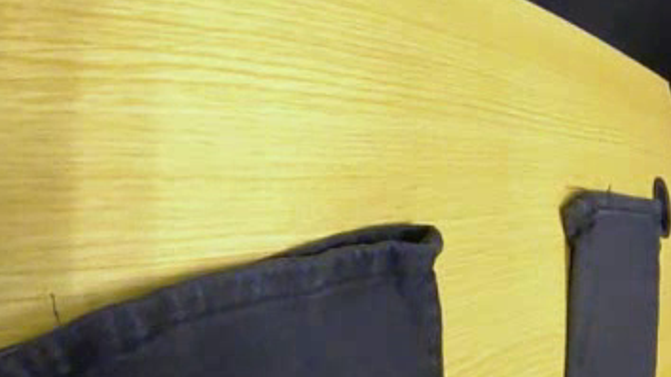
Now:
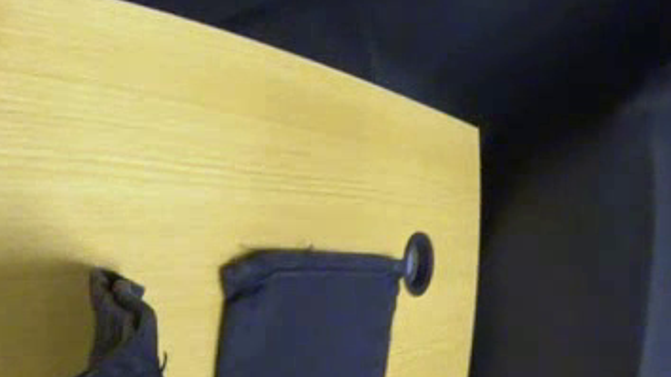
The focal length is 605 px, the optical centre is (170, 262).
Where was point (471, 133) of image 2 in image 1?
[664, 86]
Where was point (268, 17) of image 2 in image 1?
out of view
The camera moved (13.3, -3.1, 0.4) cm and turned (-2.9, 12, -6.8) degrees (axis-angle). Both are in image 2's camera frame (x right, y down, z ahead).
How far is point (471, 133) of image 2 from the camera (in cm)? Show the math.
In image 1: (664, 86)
Lens distortion: too large to triangulate
Depth ≈ 53.6 cm
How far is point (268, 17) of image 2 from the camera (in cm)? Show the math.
In image 1: out of view, so can't triangulate
Depth ≈ 68.4 cm
